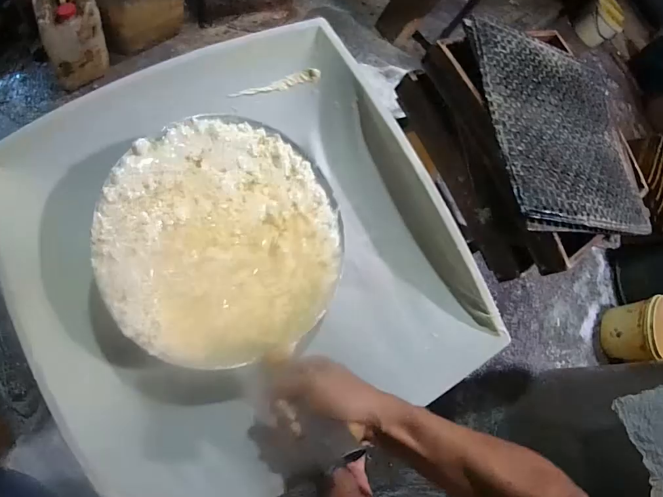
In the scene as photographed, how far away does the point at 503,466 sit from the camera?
0.312 metres

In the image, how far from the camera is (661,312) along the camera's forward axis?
1586mm

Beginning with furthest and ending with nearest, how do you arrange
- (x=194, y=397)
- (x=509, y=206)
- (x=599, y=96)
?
(x=599, y=96)
(x=509, y=206)
(x=194, y=397)

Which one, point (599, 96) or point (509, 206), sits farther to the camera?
point (599, 96)

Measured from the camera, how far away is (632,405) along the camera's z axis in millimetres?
858

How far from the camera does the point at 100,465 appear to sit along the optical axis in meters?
0.347

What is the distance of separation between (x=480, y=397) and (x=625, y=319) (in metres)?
1.049

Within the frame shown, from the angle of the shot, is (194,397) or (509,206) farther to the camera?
(509,206)

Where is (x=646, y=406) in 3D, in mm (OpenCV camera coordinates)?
(899, 418, 815)

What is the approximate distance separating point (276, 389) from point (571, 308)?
80.53 inches

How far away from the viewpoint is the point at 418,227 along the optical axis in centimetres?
56.1

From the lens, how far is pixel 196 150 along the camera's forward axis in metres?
0.441

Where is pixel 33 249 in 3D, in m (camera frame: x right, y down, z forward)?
(-0.370, -0.006, 0.405)

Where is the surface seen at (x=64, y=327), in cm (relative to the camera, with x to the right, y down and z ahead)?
(-32.4, 9.1, 40.7)

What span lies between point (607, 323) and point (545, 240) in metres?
1.671

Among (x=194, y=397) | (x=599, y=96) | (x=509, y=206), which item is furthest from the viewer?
(x=599, y=96)

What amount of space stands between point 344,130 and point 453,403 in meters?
1.265

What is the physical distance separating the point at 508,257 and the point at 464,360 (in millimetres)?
484

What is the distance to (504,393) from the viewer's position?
63.21 inches

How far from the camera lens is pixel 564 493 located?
0.281m

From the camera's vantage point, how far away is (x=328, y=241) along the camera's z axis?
508 millimetres

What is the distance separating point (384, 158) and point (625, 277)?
2.234m
